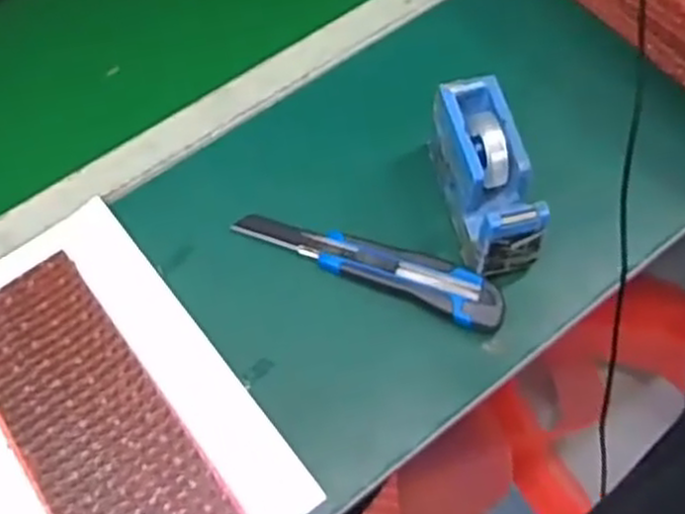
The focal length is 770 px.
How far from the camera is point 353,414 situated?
21.40 inches

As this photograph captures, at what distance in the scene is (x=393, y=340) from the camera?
56.1 cm

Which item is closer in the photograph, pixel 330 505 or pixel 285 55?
pixel 330 505

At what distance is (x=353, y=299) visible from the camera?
1.887ft

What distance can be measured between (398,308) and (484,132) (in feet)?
0.47

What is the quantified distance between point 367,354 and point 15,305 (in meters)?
0.26

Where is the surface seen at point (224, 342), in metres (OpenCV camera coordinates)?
(-0.086, 0.062, 0.566)

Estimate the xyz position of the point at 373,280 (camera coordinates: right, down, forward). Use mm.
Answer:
(23, 17, 578)

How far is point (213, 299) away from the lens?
1.903ft

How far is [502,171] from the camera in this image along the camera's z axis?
1.821 feet

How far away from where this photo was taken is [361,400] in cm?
54.8

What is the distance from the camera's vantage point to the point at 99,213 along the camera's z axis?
1.994 ft

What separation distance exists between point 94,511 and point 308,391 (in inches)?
6.29

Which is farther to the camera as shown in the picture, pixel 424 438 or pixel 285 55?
pixel 285 55

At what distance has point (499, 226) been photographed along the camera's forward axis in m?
0.53

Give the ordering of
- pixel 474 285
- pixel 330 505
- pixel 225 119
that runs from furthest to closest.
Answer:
pixel 225 119 > pixel 474 285 > pixel 330 505

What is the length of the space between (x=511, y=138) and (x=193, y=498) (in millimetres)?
323

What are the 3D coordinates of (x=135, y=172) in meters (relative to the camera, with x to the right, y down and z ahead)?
(-0.168, -0.069, 0.632)

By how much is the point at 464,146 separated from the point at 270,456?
259 mm

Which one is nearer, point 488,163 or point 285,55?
point 488,163

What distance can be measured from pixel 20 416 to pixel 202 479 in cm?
13.6

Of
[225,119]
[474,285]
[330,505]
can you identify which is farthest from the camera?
[225,119]

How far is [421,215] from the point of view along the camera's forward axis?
2.014ft
